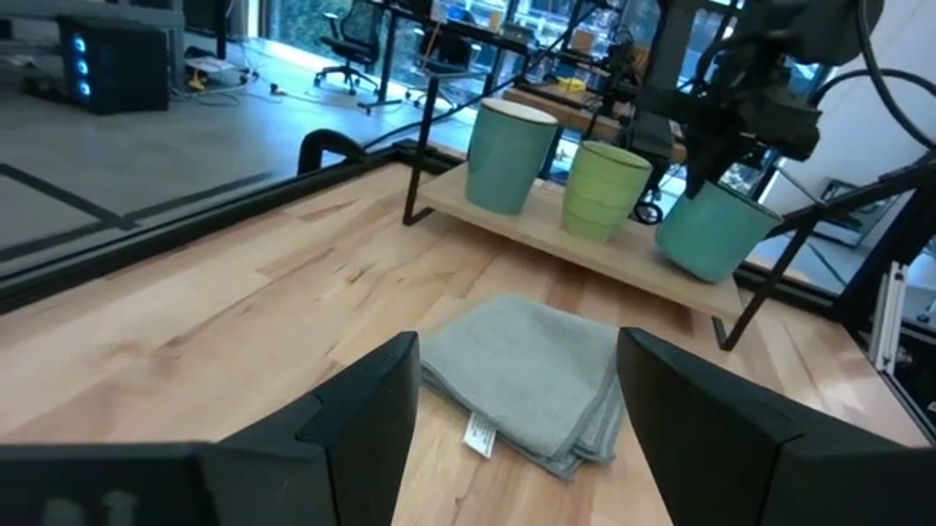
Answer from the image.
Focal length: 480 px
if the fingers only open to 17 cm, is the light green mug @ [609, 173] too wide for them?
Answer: no
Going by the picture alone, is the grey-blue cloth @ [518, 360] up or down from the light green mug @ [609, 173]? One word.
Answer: down
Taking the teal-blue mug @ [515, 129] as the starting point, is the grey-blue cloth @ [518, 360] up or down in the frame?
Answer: down
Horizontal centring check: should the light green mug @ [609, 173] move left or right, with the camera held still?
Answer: left
